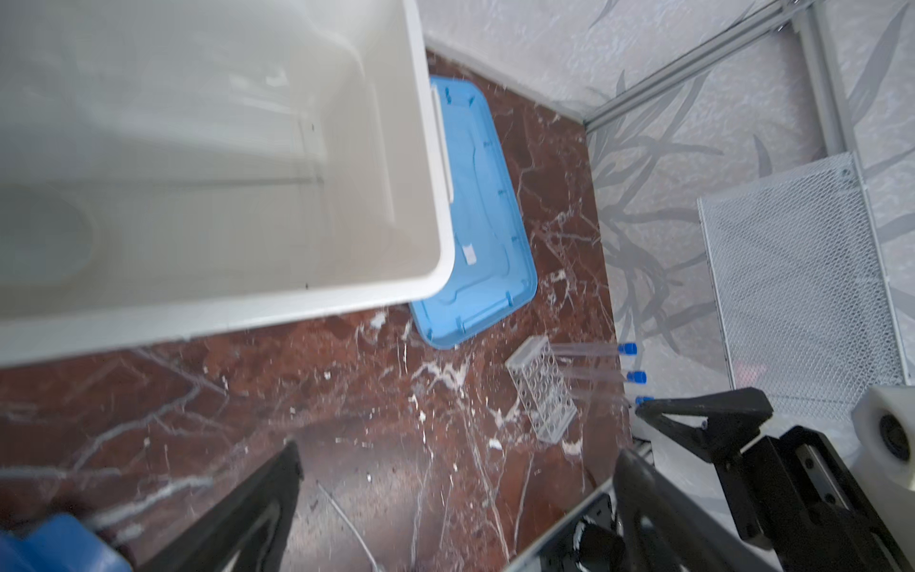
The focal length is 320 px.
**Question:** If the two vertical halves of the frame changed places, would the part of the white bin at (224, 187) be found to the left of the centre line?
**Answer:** no

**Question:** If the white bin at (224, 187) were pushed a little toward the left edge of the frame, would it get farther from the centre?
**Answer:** yes

